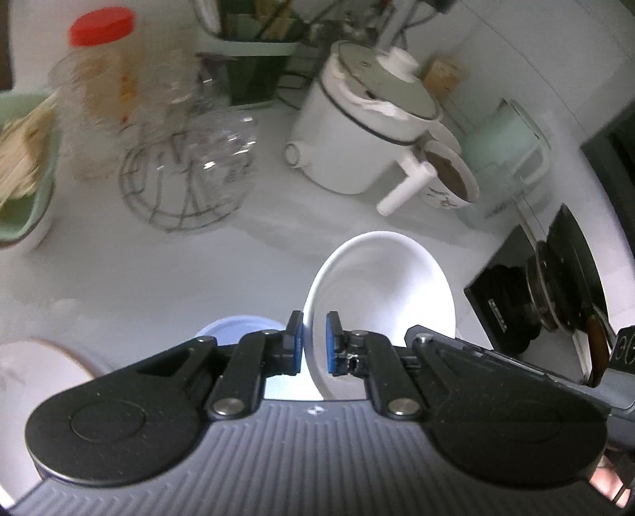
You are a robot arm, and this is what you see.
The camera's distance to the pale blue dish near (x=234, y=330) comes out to 10.7 inches.
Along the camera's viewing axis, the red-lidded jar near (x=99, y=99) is 9.3 inches out.
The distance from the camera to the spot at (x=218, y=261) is 12.7 inches.
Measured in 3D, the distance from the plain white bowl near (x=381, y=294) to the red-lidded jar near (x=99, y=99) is 13.9 inches.
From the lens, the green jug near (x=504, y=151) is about 21.8 inches away.
